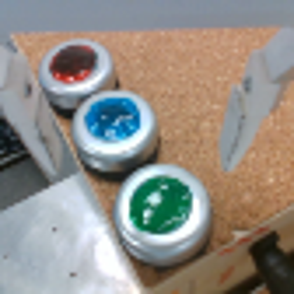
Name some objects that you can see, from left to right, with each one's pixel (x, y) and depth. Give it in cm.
- red push button: [68, 64]; 31.8 cm
- blue push button: [113, 120]; 27.8 cm
- green push button: [162, 204]; 24.1 cm
- black plastic part: [274, 267]; 31.2 cm

